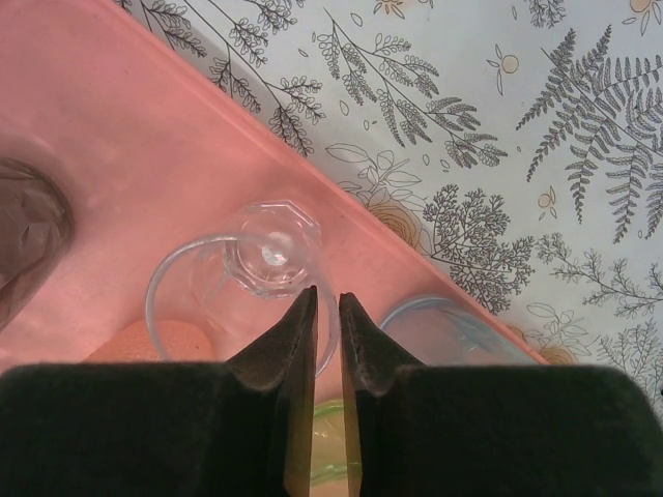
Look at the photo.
Q1. Estimate the camera's range to the tray @ [124, 124]. Roughly is fine. Reply in plain English.
A1. Its depth is about 17 centimeters.

Q2. distance between the tray @ [124, 124] and the spot at [594, 32]? Roughly is fine. Reply in plain English.
A2. ~22 centimeters

Q3. From where the camera is, is the spot at [649, 360] the more distant one compared to the spot at [594, 32]?
A3. Yes.

Q4. Which is nearer to us in this shot, the spot at [24, 271] or the spot at [530, 227]? Reply in plain English.
A4. The spot at [24, 271], by the look of it.

Q5. How far off is the spot at [280, 93] from the spot at [578, 70]? Roughly is fine. Reply in plain English.
A5. Somewhere around 14 centimeters.

Q6. Camera-to-spot at [280, 93] range? Roughly is fine. Reply in plain English.
A6. 18 centimeters.

Q7. depth from camera for the spot at [578, 70]
Roughly is fine. Reply in plain English.
A7. That's 20 centimeters.

Q8. how far away is the spot at [400, 88] from the camera in this shot
Roughly is fine. Reply in plain English.
A8. Close to 19 centimeters.

